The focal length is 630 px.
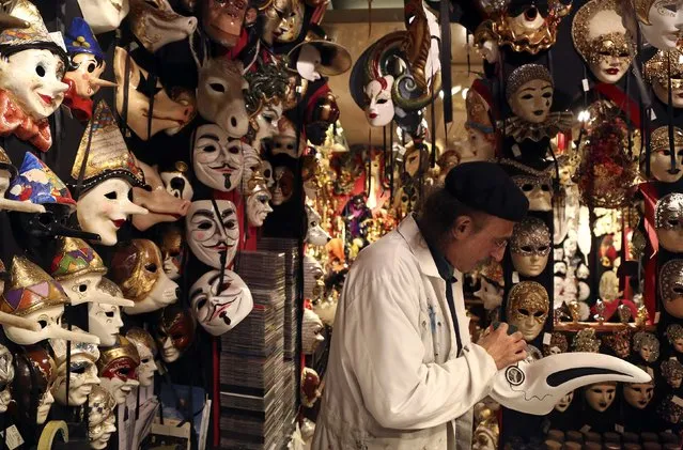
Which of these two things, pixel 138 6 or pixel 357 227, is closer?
pixel 138 6

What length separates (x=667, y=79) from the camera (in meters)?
3.18

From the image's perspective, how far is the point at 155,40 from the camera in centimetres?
211

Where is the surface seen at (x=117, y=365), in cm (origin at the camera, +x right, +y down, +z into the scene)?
(-67, 42, 186)

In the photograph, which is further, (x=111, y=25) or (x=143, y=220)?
(x=143, y=220)

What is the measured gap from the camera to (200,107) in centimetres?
250

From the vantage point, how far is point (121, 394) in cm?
189

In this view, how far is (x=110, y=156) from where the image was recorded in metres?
1.75

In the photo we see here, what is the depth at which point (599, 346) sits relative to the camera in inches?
133

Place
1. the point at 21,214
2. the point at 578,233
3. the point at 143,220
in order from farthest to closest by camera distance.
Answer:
the point at 578,233 → the point at 143,220 → the point at 21,214

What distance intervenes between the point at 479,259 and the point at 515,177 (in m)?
1.47

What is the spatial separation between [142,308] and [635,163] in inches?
102

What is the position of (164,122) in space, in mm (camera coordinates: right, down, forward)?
(-625, -361, 2205)

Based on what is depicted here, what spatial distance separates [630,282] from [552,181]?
1.55m

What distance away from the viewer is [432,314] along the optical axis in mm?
1545

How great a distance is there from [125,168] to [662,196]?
8.95 feet

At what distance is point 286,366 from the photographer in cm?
374

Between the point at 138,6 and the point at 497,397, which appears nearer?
the point at 497,397

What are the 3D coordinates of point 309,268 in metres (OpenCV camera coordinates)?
(-0.22, 0.30, 4.32)

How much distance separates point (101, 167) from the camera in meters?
1.72

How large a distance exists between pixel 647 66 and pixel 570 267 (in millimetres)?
3848

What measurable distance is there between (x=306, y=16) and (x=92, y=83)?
6.73 ft

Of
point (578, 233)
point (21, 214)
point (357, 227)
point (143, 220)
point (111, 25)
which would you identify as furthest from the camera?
point (357, 227)
